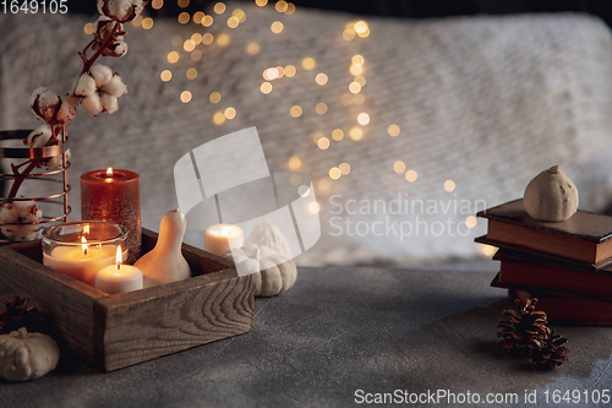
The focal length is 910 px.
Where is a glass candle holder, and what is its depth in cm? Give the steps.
Position in the image: (83, 248)
Opposite edges: (43, 254), (125, 241)
Apparent span = sqrt((125 - 43)**2 + (254 - 241)**2) = 83 px
Physical span ~ 8.5 cm
Depth = focal length * physical span / apparent span = 910 * 8.5 / 83 = 93.2 cm
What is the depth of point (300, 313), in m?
1.049
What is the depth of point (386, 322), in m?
1.025
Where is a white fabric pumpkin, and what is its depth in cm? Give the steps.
Position in the image: (266, 268)
Opposite edges: (234, 249), (293, 284)
Apparent span = sqrt((293 - 234)**2 + (284 - 249)**2) = 69 px
Physical span ~ 8.2 cm
Depth = focal length * physical span / apparent span = 910 * 8.2 / 69 = 108.1 cm
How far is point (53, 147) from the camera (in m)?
1.017
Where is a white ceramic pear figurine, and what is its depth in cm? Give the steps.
Position in the image: (167, 253)
Opposite edges: (157, 284), (178, 208)
Apparent span = sqrt((178 - 157)**2 + (284 - 208)**2) = 79 px
Physical span ~ 8.3 cm
Depth = focal length * physical span / apparent span = 910 * 8.3 / 79 = 95.6 cm
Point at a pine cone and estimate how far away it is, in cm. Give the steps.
Position in the image: (522, 327)
Opposite edges: (509, 352), (535, 299)
Apparent span = sqrt((535 - 509)**2 + (352 - 299)**2) = 59 px
Physical span ~ 6.1 cm
Depth = focal length * physical span / apparent span = 910 * 6.1 / 59 = 94.1 cm
